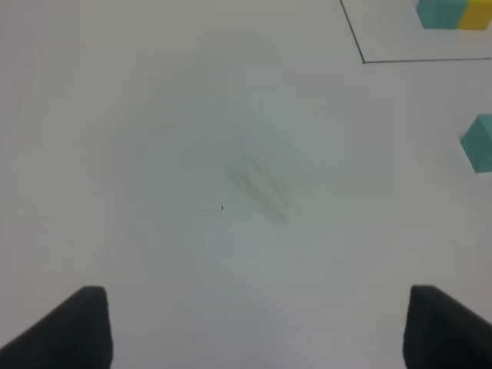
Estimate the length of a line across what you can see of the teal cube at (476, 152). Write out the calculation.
Real size ≈ 5.1 cm
Edges: (476, 118), (476, 172)
Size in the image = 172 - 118 = 54 px
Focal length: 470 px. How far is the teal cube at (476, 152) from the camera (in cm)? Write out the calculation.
Depth = focal length × real size / size in the image = 470 × 5.1 / 54 = 44.4 cm
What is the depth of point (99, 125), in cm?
45.0
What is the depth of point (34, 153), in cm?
42.7
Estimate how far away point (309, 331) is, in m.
0.35
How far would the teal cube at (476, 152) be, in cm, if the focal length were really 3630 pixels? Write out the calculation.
Depth = focal length × real size / size in the image = 3630 × 5.1 / 54 = 342.8 cm
